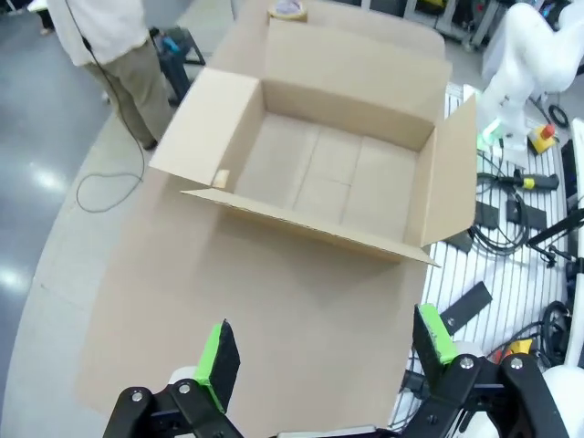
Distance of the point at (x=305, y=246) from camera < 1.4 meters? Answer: yes
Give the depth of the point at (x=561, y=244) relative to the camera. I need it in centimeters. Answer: approximately 74.5 centimeters
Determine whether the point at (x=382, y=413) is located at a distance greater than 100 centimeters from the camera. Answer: no
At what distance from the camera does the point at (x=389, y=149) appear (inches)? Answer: approximately 26.3 inches
